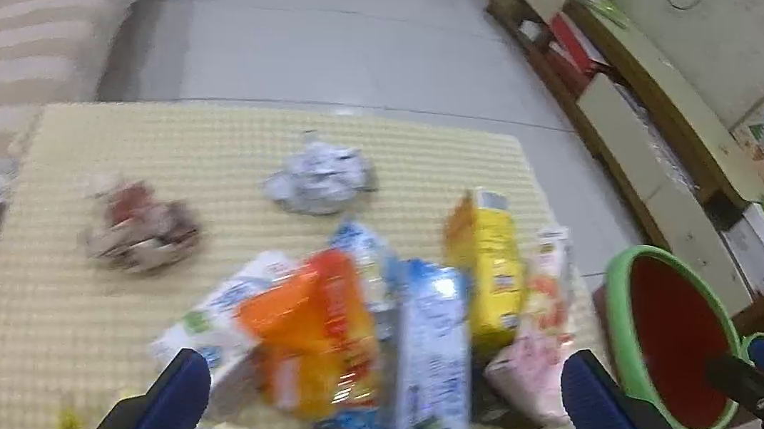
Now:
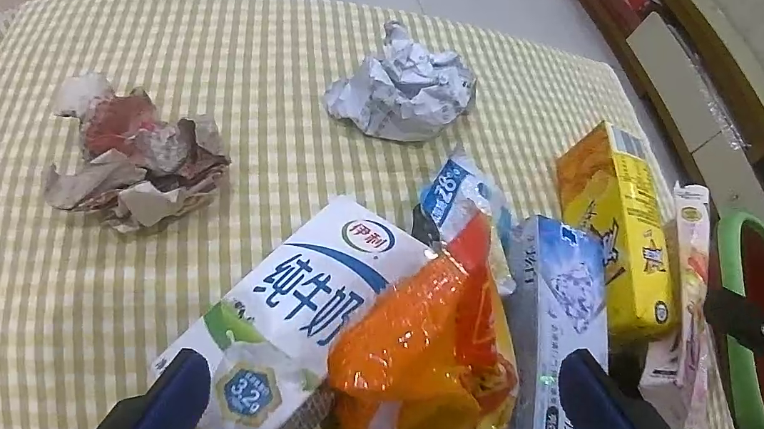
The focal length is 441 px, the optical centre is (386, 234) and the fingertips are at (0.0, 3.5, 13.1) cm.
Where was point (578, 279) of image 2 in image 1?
[441, 301]
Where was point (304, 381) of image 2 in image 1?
[239, 351]
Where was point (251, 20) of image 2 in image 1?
[220, 127]
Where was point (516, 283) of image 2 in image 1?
[395, 304]
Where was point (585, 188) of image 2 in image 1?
[460, 238]
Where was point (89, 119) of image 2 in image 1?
[114, 200]
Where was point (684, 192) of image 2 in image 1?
[545, 233]
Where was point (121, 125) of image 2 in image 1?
[133, 204]
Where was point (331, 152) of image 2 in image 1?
[273, 223]
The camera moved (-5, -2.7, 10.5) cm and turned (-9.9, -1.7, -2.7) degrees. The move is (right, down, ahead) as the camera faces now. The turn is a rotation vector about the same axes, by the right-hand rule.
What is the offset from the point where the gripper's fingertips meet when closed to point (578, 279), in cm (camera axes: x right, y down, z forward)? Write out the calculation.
Same point in image 1: (441, 301)
Lens distortion: too large to triangulate
Estimated depth ≈ 20.9 cm
Right of the camera ≈ 9.8 cm
Down from the camera ≈ 2.3 cm
Offset = (right, down, depth) − fingertips = (9.8, 2.3, 20.9) − (0.0, 3.5, 13.1) = (9.8, -1.2, 7.8) cm
Is that point where the fingertips would close? no
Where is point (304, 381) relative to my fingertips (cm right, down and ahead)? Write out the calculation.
Same point in image 1: (239, 351)
Lens distortion: small
Without the rotation = (239, 351) rotated by (9.9, 1.7, 2.7) degrees = (254, 265)
Disparity in y = 265 − 381 = -116 px
Pixels from centre = 265 − 234 = 31 px
Depth = (focal length × move down − pixels from centre × move ahead) ÷ disparity = (441 × (-2.7) − 31 × 10.5) ÷ (-116) = (-1190.7 − 325.5) ÷ (-116) = -1516.2 ÷ (-116) = 13.1 cm
Right of the camera ≈ -2.5 cm
Down from the camera ≈ 4.6 cm
Offset = (right, down, depth) − fingertips = (-2.5, 4.6, 13.1) − (0.0, 3.5, 13.1) = (-2.5, 1.1, 0.0) cm
Is that point where the fingertips would close? maybe
